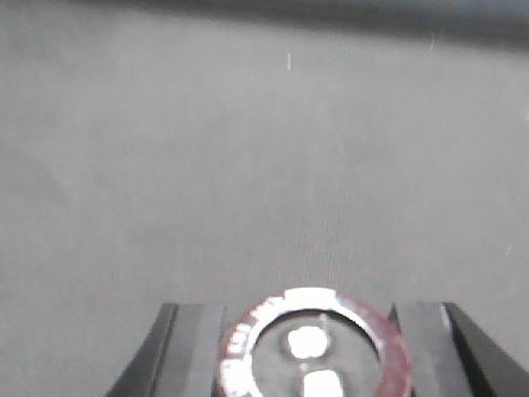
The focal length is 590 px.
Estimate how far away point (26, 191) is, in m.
0.551
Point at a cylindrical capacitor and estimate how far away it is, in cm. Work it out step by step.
Position in the image: (314, 366)
Endpoints: (218, 389), (410, 389)
Span in the image = 410 − 218 = 192 px
True span ≈ 2.8 cm
Depth = focal length × true span / span in the image = 590 × 2.8 / 192 = 8.6 cm
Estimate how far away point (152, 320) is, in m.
0.455
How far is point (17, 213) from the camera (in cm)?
52.8
